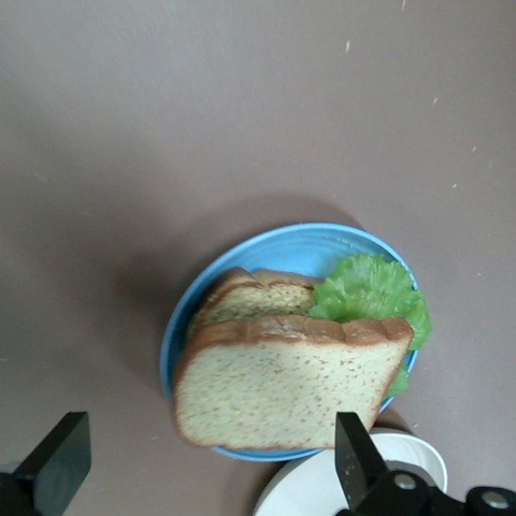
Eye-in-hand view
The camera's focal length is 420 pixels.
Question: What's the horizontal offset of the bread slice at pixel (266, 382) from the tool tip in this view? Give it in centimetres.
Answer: 2.5 centimetres right

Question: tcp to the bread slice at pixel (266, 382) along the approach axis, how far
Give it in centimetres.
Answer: 7.6 centimetres

